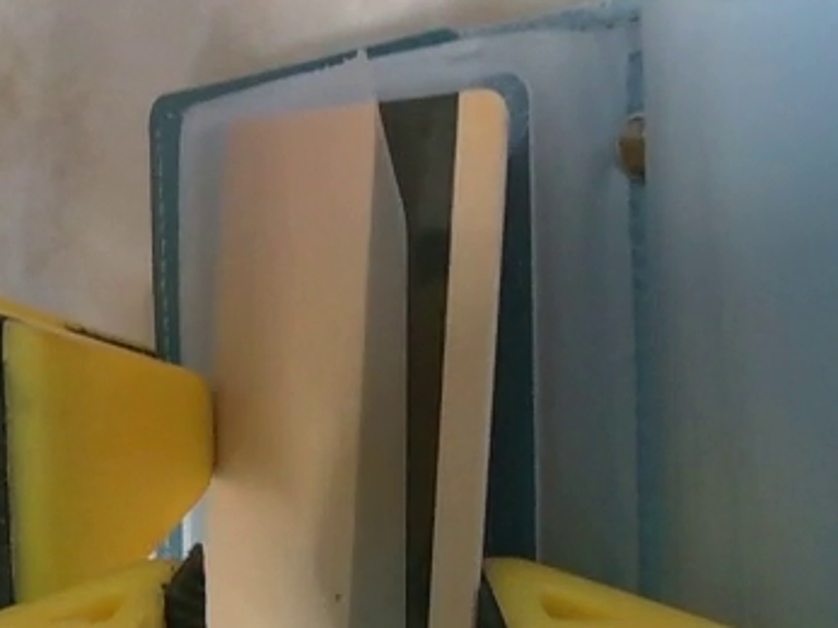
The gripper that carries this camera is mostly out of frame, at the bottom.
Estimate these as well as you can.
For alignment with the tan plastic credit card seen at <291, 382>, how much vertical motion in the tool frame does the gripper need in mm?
In the gripper's frame, the tan plastic credit card seen at <291, 382> sits relative to its pointing line, up or down, at 9 millimetres up.
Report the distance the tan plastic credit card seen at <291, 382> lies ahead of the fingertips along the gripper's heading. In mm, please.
The forward distance from the fingertips along the tool axis to the tan plastic credit card seen at <291, 382> is 25 millimetres.
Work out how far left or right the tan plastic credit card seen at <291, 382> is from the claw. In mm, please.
In the left-right direction, the tan plastic credit card seen at <291, 382> is displaced from the claw by 5 millimetres to the left.
